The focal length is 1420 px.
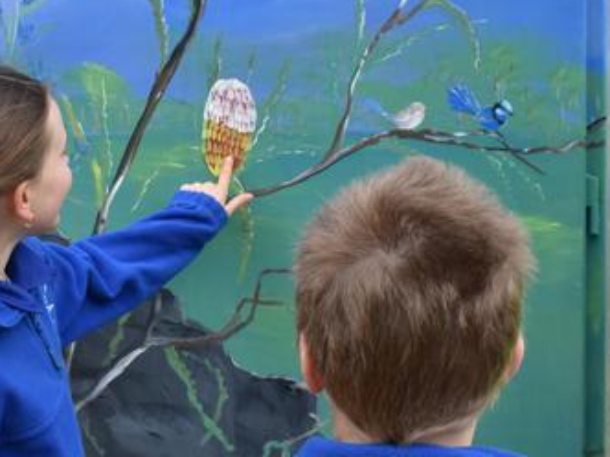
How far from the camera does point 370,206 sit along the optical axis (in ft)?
4.49

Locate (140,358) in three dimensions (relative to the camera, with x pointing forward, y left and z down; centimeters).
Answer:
(264, 30, 24)

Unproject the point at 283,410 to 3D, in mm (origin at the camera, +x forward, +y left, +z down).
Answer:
(2607, 39, 329)

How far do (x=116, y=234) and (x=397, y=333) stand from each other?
1.18m

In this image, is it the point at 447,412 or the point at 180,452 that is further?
the point at 180,452

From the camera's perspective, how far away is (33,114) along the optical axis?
6.82 feet

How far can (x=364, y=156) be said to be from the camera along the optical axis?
8.16ft

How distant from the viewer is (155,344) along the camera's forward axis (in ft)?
8.64

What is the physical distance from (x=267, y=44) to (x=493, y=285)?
122 cm

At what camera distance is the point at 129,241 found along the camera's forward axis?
2409 millimetres

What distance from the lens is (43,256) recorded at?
2230mm

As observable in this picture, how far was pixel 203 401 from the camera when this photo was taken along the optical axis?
103 inches

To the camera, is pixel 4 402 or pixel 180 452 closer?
pixel 4 402

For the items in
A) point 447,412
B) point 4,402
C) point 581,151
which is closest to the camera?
point 447,412

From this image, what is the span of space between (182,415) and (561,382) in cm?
68

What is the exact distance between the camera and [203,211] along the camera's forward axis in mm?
2462

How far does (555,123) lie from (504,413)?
51cm

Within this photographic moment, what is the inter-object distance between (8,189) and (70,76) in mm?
548

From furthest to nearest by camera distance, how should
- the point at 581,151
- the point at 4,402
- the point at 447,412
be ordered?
the point at 581,151 > the point at 4,402 > the point at 447,412

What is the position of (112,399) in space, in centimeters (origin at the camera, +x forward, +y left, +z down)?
(266, 36, 32)

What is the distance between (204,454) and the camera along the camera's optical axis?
2.63m

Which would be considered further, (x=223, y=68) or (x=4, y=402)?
(x=223, y=68)

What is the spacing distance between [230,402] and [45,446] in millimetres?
593
